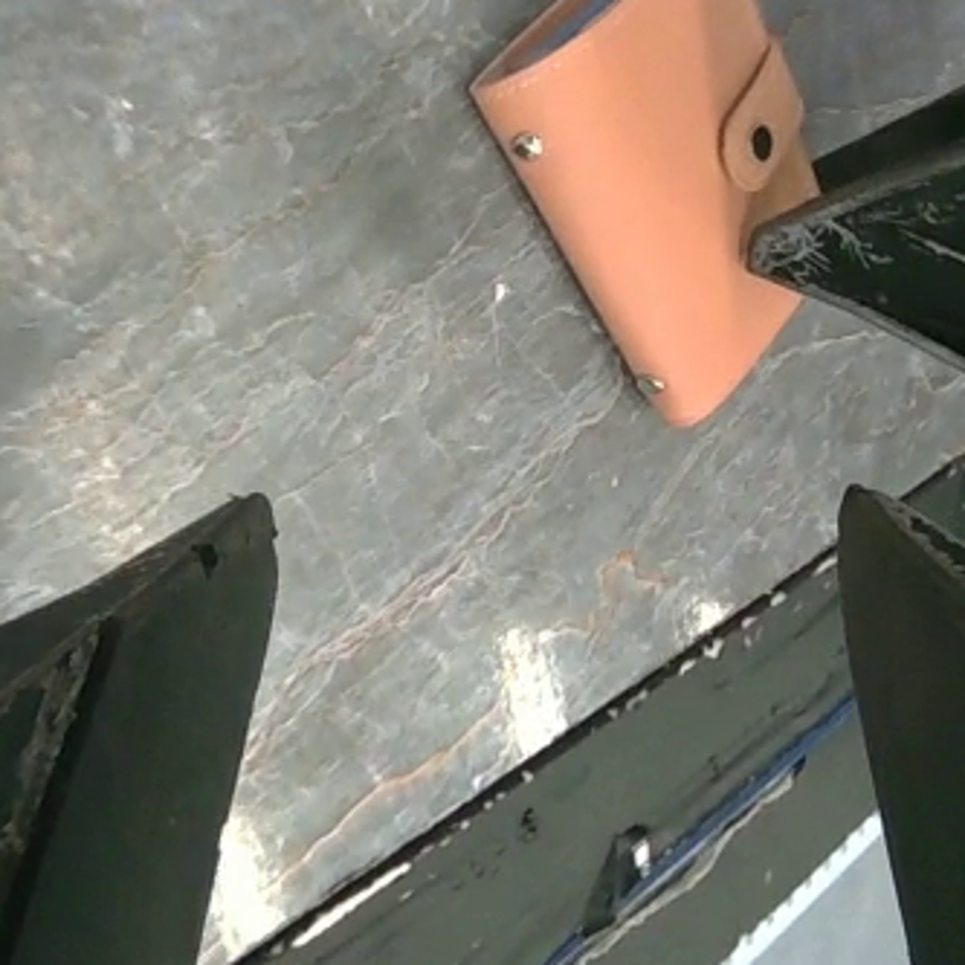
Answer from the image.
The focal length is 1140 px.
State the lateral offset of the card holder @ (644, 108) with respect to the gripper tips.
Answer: right by 0.020 m
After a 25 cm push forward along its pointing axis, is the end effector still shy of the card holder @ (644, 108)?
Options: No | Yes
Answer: No
